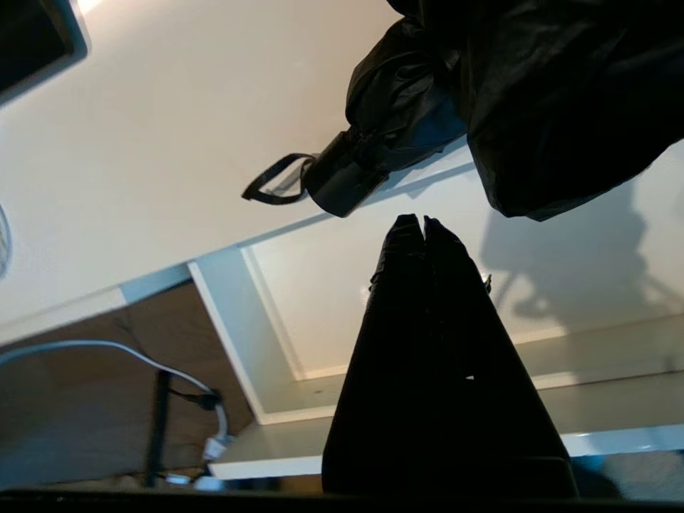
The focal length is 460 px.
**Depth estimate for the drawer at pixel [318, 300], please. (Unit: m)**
Approximately 0.496 metres.

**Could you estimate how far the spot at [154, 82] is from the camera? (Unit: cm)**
About 34.4 centimetres from the camera.

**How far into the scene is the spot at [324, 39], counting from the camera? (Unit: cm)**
Somewhere near 28.3 centimetres.

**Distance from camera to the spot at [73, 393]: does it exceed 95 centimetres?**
yes

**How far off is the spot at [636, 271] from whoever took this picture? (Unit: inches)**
14.3 inches, roughly.

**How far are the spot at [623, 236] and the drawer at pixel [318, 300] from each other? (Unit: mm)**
It comes to 297 millimetres.

